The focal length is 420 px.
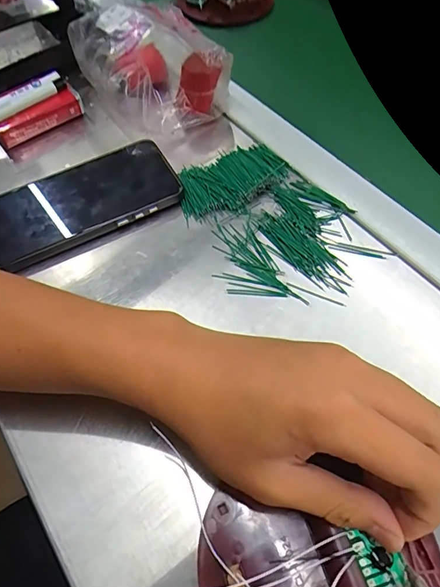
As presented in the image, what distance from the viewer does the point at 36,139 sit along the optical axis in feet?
1.339

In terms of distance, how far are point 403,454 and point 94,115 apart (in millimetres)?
407

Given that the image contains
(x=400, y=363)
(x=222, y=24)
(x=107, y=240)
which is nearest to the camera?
(x=400, y=363)

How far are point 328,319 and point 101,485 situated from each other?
181 mm

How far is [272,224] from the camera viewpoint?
13.28 inches

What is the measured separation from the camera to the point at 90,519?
236 millimetres

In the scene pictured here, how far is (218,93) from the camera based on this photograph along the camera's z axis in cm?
39.7

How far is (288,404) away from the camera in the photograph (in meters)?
0.177

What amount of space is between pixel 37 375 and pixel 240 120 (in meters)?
0.312

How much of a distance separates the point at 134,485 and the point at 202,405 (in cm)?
8.4

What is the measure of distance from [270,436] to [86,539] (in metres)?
0.129

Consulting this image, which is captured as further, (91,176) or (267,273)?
(91,176)

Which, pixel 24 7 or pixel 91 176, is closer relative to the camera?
pixel 91 176

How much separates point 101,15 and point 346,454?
1.371 ft

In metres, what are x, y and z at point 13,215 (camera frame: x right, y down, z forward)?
(-0.171, -0.065, 0.341)

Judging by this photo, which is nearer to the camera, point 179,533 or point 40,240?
point 179,533

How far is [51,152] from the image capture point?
0.426 meters

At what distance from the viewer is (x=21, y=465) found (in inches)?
9.86

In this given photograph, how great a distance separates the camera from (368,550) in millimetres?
206

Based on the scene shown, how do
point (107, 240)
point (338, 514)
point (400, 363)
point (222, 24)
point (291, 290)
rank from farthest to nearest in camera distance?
point (222, 24)
point (107, 240)
point (291, 290)
point (400, 363)
point (338, 514)

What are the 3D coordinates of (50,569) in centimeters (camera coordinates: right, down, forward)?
(-11.9, 19.2, 29.3)

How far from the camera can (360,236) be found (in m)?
0.333

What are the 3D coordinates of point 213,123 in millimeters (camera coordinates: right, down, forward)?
(-7, -170, 414)
